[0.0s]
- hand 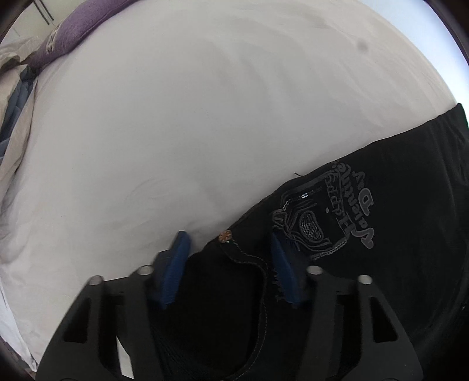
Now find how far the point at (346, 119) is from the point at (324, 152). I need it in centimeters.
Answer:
5.0cm.
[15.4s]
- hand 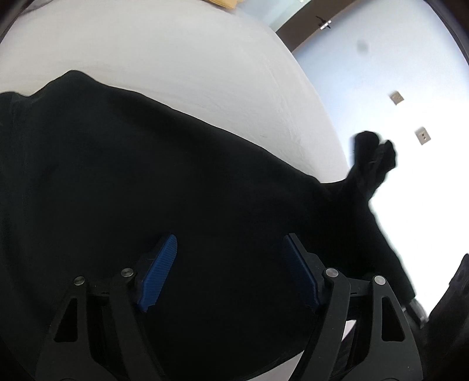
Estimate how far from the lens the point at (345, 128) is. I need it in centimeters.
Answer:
110.7cm.
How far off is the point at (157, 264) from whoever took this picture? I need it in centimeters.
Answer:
7.9cm.
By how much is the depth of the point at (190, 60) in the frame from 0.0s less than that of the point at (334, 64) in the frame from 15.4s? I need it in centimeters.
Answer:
98.7cm.
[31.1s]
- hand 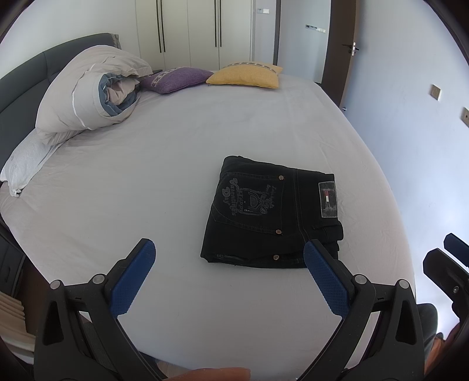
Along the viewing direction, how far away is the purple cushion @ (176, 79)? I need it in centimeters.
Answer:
86.9cm.
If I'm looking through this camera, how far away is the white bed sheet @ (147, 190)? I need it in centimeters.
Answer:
40.8cm.
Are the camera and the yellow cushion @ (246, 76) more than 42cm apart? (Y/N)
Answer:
Y.
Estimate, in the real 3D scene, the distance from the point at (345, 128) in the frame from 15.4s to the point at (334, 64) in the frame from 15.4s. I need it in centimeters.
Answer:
68.4cm.
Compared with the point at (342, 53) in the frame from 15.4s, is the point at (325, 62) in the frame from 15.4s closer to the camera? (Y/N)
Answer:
N.
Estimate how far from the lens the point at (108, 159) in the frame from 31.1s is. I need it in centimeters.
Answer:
50.2cm.
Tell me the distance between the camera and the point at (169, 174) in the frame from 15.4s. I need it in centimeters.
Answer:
14.5cm.
